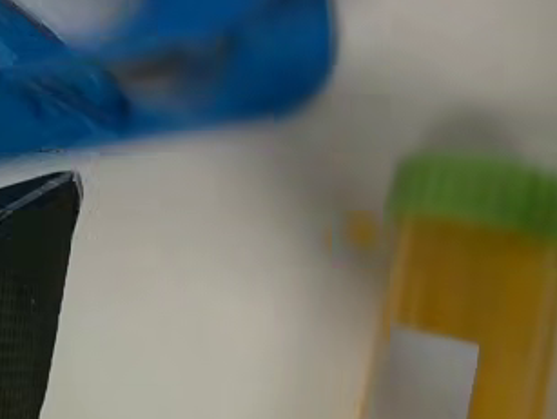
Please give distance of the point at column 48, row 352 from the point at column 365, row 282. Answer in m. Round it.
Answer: 0.07
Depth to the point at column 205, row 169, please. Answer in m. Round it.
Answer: 0.16
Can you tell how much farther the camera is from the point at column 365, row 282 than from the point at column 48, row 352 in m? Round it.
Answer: 0.05
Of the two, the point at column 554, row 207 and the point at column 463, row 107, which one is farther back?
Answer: point at column 463, row 107
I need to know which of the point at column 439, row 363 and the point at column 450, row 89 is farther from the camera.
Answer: point at column 450, row 89
